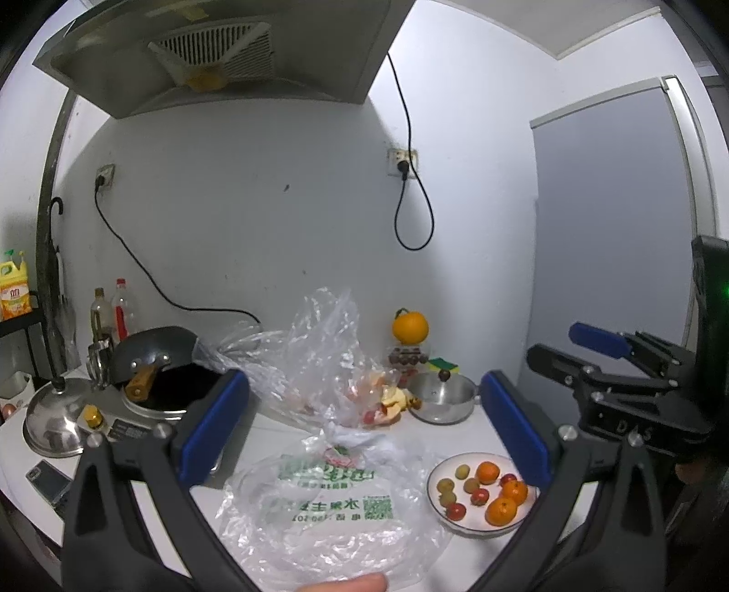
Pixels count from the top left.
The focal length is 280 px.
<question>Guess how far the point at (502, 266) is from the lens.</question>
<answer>34.5in</answer>
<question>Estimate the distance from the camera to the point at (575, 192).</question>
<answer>20.0in</answer>
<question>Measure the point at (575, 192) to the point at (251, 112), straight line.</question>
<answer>36.0in</answer>
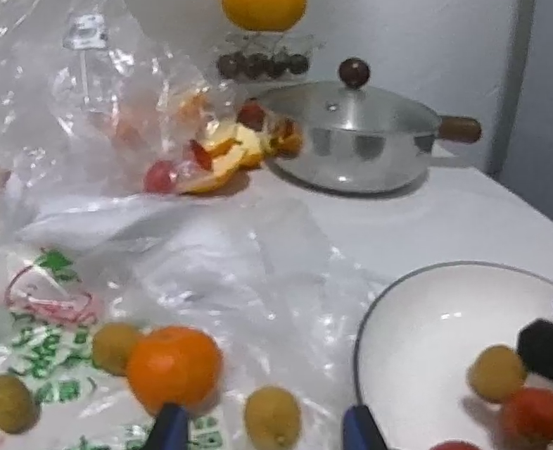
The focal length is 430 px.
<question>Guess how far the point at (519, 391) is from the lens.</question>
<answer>6.1in</answer>
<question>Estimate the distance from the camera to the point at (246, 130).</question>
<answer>17.5in</answer>
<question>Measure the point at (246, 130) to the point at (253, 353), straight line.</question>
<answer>11.9in</answer>
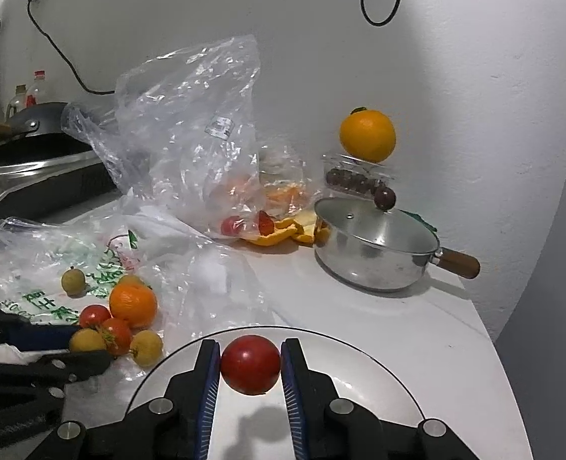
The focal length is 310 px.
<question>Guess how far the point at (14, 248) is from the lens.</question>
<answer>9.8in</answer>
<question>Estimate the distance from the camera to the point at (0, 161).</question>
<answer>13.2in</answer>
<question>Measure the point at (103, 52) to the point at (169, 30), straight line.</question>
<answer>8.0in</answer>
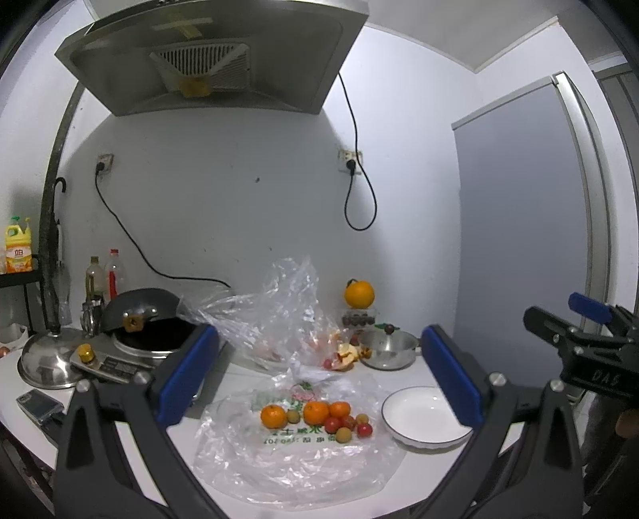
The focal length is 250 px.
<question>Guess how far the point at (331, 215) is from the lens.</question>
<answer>33.1in</answer>
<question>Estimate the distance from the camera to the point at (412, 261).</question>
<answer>36.1in</answer>
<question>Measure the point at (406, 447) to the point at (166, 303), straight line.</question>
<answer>23.7in</answer>
